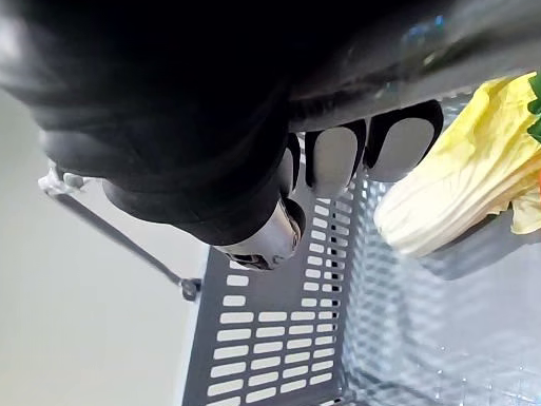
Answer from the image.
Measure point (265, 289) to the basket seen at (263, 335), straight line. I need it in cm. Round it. My estimate is 4 cm.
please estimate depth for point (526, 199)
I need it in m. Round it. Close to 0.23 m.
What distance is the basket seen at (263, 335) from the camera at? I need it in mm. It's 260 mm away.
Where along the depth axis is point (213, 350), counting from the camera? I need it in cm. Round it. I'd say 24 cm.
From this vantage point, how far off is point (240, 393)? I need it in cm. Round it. 24 cm, roughly.
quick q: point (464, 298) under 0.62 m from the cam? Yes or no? Yes
